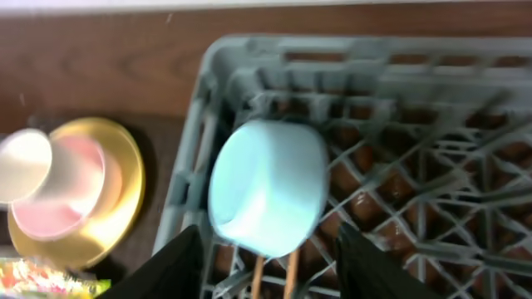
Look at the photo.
(1) If the grey rack near column 462, row 75 were pushed a little toward the right edge of the frame, would it get farther from the centre?
Solution: Yes.
(2) If each half of the frame held a separate inventory, which half's inventory, left or right, would contain the plate near column 76, row 252?
Solution: Left.
